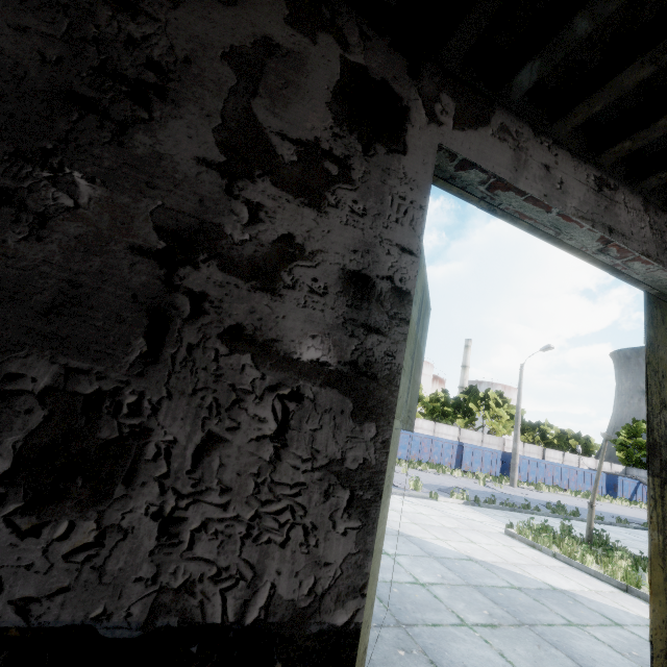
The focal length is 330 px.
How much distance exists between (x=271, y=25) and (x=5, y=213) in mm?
1626

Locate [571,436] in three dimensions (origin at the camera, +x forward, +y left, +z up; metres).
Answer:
(45.81, -32.71, -14.10)

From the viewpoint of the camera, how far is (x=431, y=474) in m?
20.6

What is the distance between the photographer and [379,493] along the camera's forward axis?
1.64 metres

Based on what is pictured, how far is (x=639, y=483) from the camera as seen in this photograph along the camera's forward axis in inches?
1293

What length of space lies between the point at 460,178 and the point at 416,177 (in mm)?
580

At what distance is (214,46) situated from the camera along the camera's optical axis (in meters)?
1.68

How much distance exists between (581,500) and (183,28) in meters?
32.7

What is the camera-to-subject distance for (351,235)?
5.94ft

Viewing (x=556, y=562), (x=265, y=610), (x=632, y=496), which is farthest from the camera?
(x=632, y=496)

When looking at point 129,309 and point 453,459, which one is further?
point 453,459

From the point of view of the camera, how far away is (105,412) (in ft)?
4.22

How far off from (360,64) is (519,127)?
1.31 m

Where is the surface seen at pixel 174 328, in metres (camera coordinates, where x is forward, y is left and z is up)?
(1.42, 0.68, 0.02)

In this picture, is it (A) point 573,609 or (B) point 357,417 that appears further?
(A) point 573,609

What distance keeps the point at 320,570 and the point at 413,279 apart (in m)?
1.52

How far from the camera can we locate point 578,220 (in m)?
2.57

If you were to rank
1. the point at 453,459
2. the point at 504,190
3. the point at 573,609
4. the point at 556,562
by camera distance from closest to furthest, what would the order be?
the point at 504,190, the point at 573,609, the point at 556,562, the point at 453,459

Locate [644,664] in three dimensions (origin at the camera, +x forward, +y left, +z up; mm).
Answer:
(4219, -3935, -4186)

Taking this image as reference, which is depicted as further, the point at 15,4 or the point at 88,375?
the point at 15,4

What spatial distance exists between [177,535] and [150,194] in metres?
1.43

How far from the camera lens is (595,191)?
2709 mm

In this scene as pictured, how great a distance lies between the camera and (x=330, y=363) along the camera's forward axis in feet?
5.42
